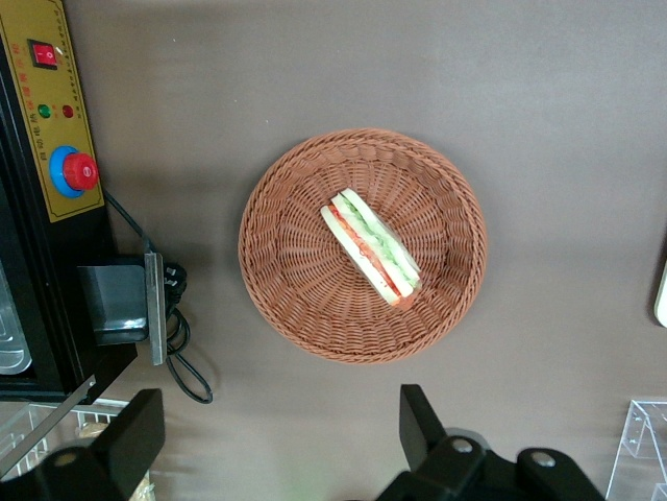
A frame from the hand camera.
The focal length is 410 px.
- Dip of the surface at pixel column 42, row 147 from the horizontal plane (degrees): 90°
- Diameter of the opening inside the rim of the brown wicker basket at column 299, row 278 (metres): 0.272 meters
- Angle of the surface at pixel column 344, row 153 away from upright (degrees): 31°
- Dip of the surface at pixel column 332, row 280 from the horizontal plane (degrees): 1°
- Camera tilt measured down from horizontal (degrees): 71°
